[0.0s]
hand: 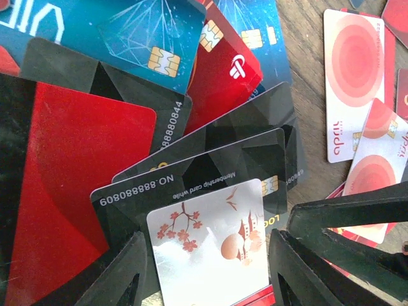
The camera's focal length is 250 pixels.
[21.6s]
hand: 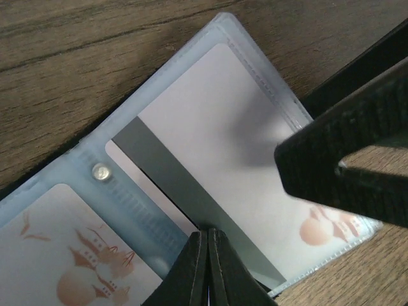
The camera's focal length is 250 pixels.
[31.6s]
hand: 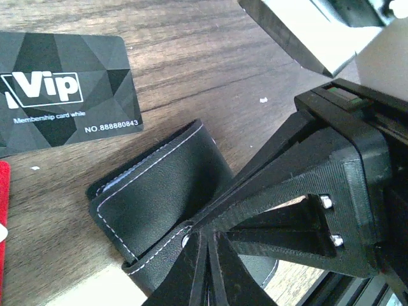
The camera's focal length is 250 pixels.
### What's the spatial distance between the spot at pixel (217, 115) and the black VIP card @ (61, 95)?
3.6 inches

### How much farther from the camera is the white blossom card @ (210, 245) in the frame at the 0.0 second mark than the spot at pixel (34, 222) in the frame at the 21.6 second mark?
1.2 inches

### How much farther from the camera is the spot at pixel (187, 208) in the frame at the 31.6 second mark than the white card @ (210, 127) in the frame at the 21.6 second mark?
1.9 inches

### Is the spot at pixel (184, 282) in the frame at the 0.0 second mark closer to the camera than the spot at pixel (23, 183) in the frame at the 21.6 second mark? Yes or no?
No

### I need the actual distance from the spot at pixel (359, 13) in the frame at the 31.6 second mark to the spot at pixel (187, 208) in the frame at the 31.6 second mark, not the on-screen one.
4.2 inches

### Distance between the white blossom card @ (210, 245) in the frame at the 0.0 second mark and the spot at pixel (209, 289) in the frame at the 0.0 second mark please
0.9 inches

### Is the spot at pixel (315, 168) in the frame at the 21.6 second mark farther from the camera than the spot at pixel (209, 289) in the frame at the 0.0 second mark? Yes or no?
No

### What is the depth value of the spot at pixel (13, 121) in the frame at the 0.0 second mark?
3.0 inches

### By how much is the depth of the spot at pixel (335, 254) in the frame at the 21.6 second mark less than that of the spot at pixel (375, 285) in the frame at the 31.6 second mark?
6.0 inches

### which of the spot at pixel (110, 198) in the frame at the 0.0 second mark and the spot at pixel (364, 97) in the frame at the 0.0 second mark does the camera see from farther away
The spot at pixel (364, 97) in the frame at the 0.0 second mark

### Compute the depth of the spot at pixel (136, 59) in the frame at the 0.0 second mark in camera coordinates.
3.5 inches

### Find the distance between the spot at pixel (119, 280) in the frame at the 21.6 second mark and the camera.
3.5 inches

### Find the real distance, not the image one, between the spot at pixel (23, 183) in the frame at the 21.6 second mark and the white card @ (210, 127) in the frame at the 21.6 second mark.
2.6 inches

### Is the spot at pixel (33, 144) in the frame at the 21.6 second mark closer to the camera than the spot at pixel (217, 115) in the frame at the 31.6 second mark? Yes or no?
Yes

